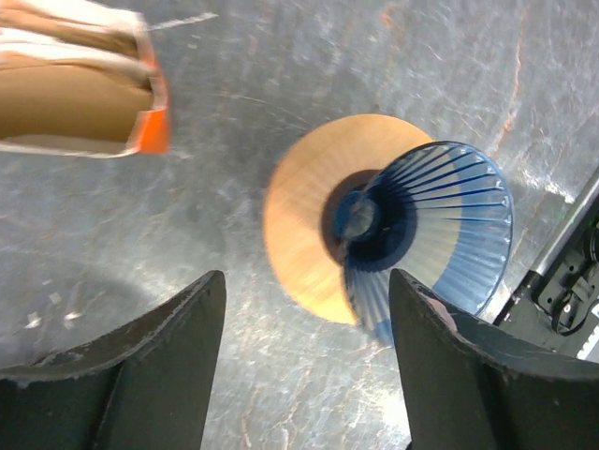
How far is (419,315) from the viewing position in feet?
0.338

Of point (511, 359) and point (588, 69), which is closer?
point (511, 359)

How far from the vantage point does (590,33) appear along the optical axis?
369 millimetres

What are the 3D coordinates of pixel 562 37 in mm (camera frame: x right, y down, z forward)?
(241, -172, 362)

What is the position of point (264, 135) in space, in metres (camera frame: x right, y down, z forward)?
(-0.027, -0.068, 0.311)

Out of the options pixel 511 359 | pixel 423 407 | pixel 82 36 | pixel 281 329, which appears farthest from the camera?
pixel 281 329

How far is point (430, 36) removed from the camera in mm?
330

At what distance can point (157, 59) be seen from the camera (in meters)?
0.283

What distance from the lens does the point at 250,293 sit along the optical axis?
33.0 cm

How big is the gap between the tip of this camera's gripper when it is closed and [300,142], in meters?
0.089

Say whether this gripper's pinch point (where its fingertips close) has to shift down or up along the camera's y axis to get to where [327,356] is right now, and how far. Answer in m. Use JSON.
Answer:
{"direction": "down", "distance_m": 0.098}

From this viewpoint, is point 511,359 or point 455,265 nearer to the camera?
point 511,359

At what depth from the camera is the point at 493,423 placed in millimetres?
62

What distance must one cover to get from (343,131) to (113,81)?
112mm

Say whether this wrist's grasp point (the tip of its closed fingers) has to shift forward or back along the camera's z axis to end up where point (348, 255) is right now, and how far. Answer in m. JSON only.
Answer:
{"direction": "forward", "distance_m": 0.067}

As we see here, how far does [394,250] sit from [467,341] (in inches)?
6.05

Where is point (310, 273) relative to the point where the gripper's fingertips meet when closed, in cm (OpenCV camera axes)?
(0.4, 0.8, 7.5)

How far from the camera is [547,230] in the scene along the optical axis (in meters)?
0.396

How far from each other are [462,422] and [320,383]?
30.5 centimetres

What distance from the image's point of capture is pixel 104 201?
0.291m

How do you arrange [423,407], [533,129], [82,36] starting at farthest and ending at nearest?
1. [533,129]
2. [82,36]
3. [423,407]

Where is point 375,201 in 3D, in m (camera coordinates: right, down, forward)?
(0.043, -0.013, 0.229)

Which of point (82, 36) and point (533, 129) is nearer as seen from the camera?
point (82, 36)

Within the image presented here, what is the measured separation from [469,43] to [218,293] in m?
0.321

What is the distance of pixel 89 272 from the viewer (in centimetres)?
29.7

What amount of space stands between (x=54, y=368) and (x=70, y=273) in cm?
26.2

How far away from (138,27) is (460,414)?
0.173 meters
